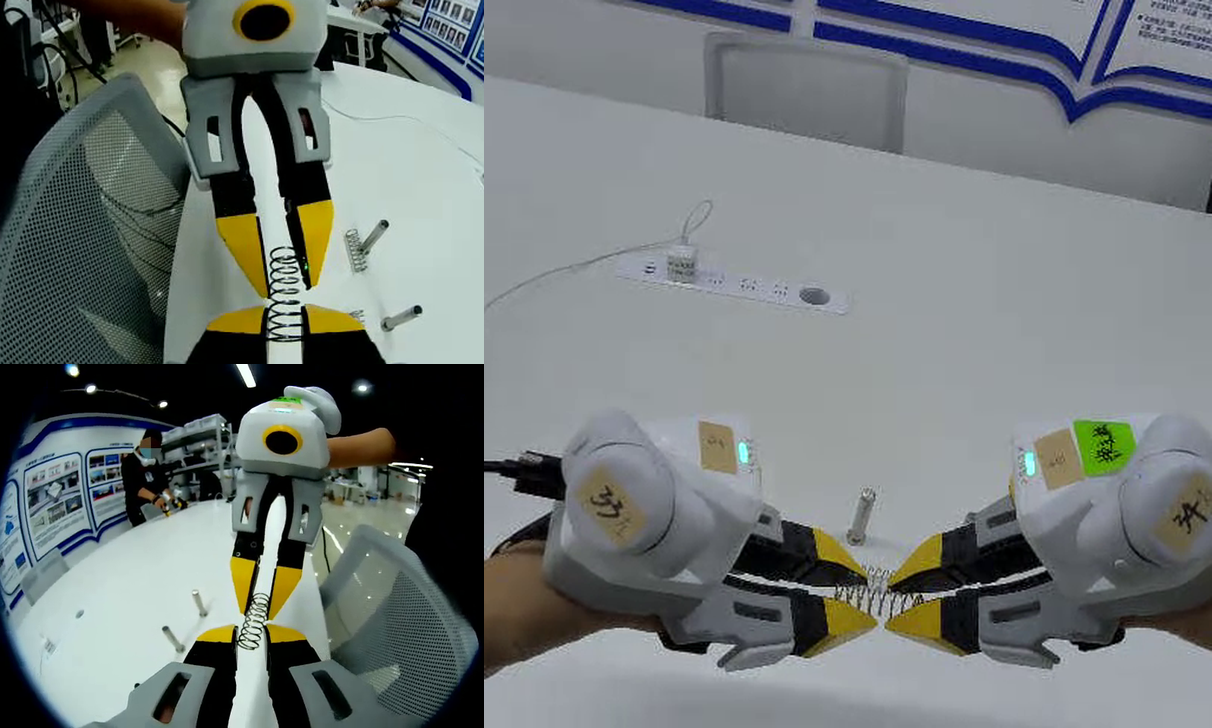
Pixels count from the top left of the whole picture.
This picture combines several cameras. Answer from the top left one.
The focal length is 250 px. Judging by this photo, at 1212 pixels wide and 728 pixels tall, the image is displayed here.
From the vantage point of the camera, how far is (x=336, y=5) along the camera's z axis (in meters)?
2.391

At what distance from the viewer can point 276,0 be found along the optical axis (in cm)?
8.6

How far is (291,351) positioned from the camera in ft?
0.630

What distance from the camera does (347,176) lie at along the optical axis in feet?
1.142

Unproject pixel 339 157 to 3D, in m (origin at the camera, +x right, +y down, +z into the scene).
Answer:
(0.155, -0.040, 0.376)

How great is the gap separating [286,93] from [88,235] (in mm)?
225

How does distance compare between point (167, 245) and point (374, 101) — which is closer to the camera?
point (167, 245)

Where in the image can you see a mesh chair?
[70, 252]

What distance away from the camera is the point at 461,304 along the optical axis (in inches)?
7.73

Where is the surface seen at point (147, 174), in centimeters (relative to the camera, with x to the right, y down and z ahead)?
(-12.5, -1.1, 31.3)

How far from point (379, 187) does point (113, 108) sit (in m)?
0.377

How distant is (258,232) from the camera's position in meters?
0.127

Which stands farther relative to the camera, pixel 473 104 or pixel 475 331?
pixel 473 104

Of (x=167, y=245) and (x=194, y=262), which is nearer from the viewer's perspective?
(x=194, y=262)

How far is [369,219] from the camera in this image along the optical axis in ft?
0.969

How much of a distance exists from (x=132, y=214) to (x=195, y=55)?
0.221 metres

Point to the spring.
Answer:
(283, 295)

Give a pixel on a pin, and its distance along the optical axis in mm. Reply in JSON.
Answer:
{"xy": [374, 237], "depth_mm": 236}

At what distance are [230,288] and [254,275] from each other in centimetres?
12.9

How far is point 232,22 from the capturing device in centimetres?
9.8
